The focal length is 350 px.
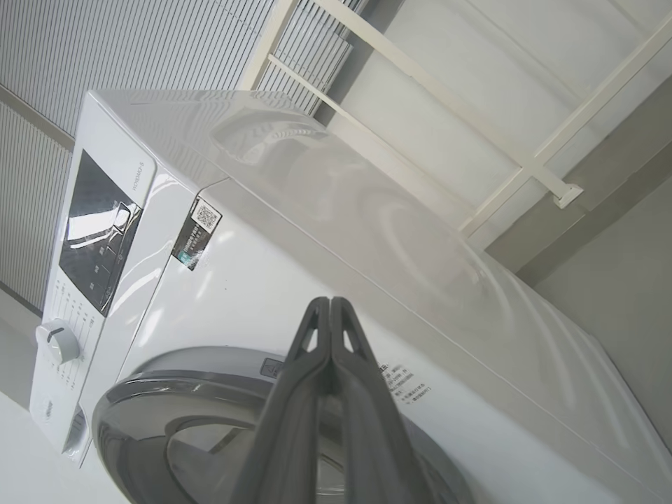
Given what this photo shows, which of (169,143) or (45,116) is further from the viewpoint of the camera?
(45,116)

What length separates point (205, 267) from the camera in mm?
296

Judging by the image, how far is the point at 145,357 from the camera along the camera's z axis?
364 mm

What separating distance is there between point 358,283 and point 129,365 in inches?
11.39

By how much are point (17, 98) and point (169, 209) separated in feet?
5.519

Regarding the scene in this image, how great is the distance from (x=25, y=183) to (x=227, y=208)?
1.777m

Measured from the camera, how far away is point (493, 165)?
1.119 meters

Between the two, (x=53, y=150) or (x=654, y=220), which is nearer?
(x=654, y=220)

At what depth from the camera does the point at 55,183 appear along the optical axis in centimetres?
143.3

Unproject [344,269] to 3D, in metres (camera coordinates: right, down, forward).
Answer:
(0.006, 0.015, 0.301)

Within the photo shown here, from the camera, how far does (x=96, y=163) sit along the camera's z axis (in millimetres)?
293

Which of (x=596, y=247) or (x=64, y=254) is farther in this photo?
(x=596, y=247)

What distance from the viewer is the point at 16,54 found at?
4.258 feet

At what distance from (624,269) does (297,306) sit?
889 mm

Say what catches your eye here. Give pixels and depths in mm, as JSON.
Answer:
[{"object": "control panel", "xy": [98, 238], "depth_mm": 324}, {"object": "door", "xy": [153, 391], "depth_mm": 307}]

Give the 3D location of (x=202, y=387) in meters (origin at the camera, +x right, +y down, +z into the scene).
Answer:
(-0.116, 0.117, 0.286)

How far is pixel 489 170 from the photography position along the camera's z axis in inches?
44.27

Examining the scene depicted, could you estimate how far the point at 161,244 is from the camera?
30.0 cm
